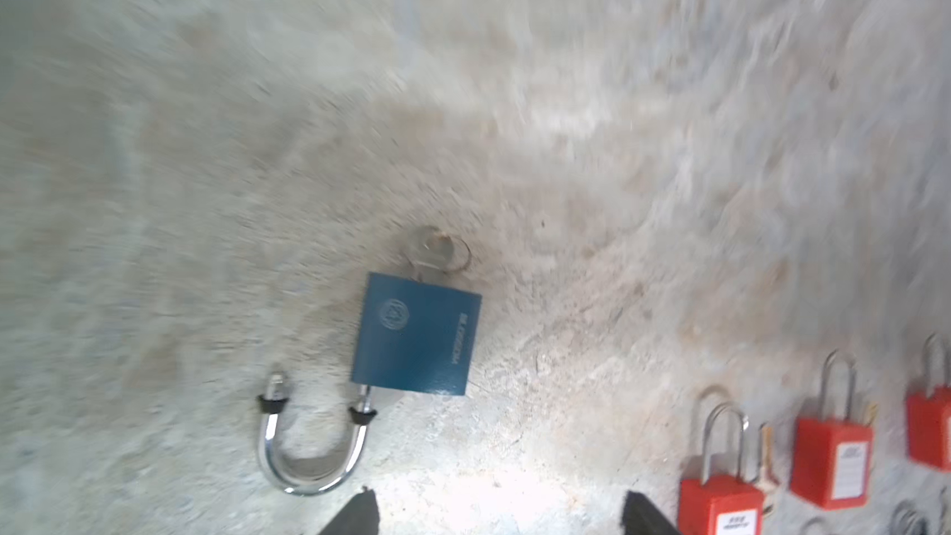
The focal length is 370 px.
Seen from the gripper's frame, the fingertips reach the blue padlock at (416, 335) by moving 28mm left, 13mm up and 58mm forward.
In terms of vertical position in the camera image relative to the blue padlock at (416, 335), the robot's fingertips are further down.
